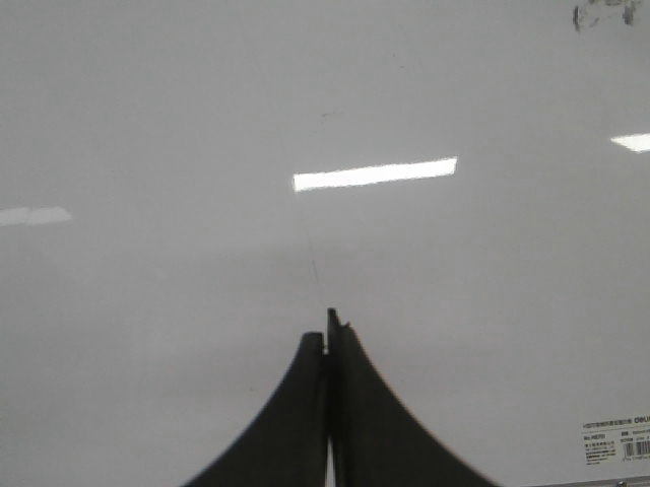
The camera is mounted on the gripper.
The point at 204,250 appears at a camera distance of 308mm.
In camera coordinates, the point at 569,396 has a depth of 285mm.
Seen from the camera, the point at 469,260 lies at a depth of 293mm.
From where the picture was taken, the point at 238,252 is about 306mm away.
In this image, the depth of the point at 56,149 is roughly 321mm.
From the viewpoint of this photo, the point at 264,154 is 309mm away.
The distance from the camera to the point at 461,379 is 289mm.
